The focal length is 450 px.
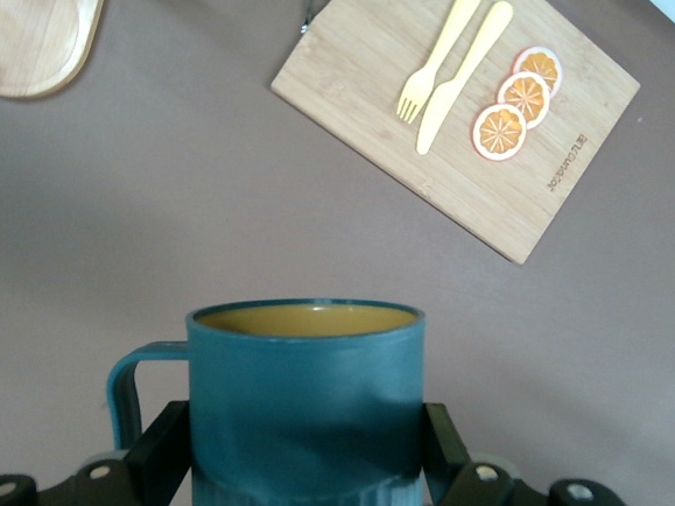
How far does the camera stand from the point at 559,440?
1.816 feet

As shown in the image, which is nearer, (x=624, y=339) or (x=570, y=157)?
(x=570, y=157)

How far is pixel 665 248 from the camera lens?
1.799 ft

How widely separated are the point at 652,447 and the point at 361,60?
600mm

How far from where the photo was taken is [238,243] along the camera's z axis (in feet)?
1.521

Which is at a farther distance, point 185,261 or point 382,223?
point 382,223

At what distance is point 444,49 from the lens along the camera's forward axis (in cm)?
45.3

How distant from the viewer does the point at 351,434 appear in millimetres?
118

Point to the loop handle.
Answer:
(131, 387)

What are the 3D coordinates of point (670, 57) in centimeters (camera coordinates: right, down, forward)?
(38.2, -22.3, 52.1)

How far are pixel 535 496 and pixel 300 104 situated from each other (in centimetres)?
40.3

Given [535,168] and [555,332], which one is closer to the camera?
[535,168]

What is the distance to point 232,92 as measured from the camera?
44.7 cm

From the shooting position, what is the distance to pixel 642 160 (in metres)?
0.530

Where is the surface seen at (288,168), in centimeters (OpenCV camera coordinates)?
(-5.0, -8.6, 46.4)

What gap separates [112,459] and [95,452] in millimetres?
428

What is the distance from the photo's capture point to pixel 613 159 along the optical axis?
0.524 m

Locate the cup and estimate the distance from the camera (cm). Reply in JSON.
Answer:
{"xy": [306, 399], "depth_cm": 11.4}

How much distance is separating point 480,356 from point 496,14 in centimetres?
36.6
